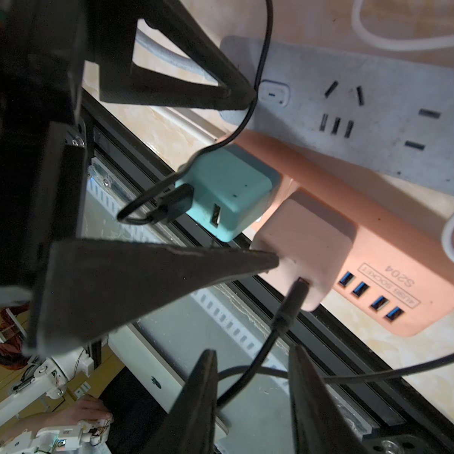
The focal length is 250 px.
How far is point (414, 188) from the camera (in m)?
0.14
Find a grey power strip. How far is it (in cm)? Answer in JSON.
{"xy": [437, 126], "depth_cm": 10.6}
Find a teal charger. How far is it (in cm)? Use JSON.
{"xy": [235, 183], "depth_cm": 12.9}
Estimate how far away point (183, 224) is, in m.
0.28
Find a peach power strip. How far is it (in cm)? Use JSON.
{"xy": [399, 276], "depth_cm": 13.9}
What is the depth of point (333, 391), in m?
0.26
